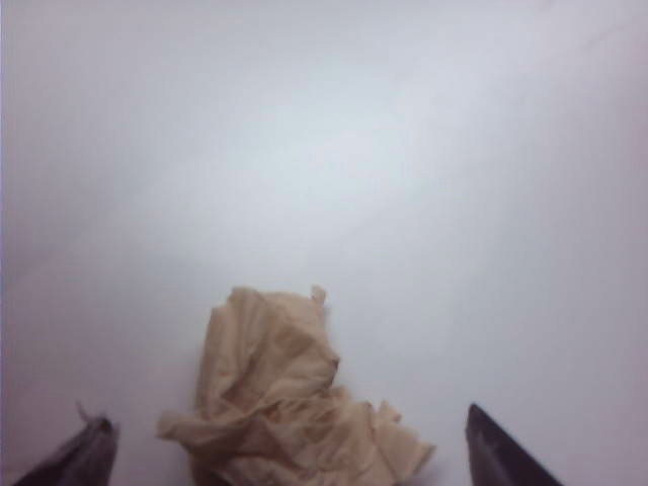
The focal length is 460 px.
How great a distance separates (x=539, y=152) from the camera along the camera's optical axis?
19.4 centimetres

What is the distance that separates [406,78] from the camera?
7.93 inches

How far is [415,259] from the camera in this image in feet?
0.562

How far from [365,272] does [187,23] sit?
0.135m

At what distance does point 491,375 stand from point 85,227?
151 mm

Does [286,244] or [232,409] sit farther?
[286,244]

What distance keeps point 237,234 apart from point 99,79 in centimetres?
8.8

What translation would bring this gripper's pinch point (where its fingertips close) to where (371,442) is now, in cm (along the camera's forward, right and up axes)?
(3.1, 2.0, -1.6)

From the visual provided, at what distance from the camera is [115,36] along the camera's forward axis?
0.195 meters

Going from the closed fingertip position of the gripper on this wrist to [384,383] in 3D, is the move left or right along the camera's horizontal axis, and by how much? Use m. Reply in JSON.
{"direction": "right", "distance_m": 0.027}

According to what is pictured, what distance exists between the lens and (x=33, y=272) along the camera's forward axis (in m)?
0.157

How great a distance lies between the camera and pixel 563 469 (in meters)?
0.150

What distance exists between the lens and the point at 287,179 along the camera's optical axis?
178mm

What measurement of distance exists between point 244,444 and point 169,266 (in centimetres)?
7.5

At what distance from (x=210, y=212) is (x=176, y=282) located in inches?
1.14

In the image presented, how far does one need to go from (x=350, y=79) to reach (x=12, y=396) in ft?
0.555

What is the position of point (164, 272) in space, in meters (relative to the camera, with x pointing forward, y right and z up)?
(0.161, -0.059, -0.010)

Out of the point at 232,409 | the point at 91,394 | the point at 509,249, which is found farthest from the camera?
the point at 509,249

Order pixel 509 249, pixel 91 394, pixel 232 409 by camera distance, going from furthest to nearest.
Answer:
pixel 509 249
pixel 91 394
pixel 232 409

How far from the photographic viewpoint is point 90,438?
8.5cm

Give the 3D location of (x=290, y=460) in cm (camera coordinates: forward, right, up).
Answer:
(11.3, -1.0, -5.3)

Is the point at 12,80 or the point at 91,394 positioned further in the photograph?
the point at 12,80

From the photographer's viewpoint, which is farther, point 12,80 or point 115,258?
point 12,80

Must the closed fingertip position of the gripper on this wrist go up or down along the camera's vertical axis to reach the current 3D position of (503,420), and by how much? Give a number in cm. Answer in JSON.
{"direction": "down", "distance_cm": 2.1}

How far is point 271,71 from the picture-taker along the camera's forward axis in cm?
19.6

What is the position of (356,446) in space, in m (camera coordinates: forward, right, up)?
(0.124, 0.007, -0.054)

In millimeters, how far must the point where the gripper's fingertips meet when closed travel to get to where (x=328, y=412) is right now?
30
